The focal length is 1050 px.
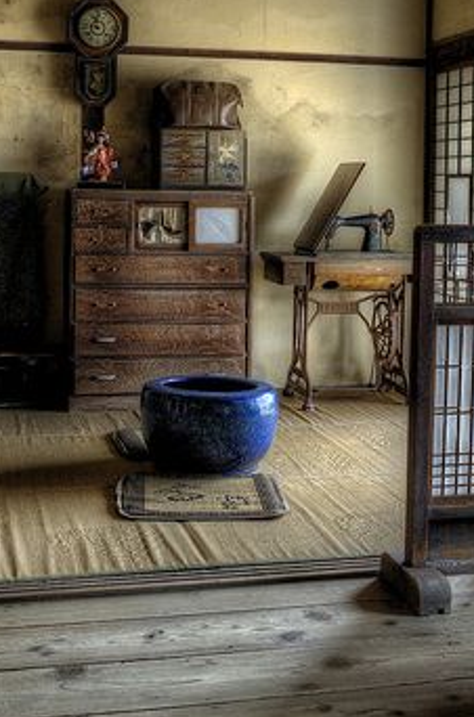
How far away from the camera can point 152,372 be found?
6.34 meters

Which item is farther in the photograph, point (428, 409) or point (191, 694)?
point (428, 409)

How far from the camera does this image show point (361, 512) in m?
4.41

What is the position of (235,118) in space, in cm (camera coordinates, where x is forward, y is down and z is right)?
(650, -150, -1)

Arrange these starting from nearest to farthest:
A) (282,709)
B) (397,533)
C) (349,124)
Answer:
(282,709)
(397,533)
(349,124)

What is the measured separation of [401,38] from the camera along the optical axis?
6.94 meters

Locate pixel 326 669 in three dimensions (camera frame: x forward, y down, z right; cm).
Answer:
(297, 85, 24)

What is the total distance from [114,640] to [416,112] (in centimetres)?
488

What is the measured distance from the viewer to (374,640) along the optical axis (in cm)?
317

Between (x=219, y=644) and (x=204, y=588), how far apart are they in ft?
1.42

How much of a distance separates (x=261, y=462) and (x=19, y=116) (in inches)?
110

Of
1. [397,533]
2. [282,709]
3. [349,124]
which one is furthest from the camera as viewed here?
[349,124]

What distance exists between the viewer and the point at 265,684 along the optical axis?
2.89 metres

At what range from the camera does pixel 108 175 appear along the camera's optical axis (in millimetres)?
6315

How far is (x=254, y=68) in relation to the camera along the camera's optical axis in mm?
6741

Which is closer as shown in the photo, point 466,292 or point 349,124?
point 466,292

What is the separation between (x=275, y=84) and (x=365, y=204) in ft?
3.30

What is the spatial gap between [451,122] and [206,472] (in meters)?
3.27

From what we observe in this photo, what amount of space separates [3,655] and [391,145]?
4.89m

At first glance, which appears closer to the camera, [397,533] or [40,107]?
[397,533]

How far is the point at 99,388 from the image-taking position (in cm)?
629

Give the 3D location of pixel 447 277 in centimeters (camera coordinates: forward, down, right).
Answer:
(349, -27, 70)

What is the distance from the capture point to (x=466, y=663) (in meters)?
3.01
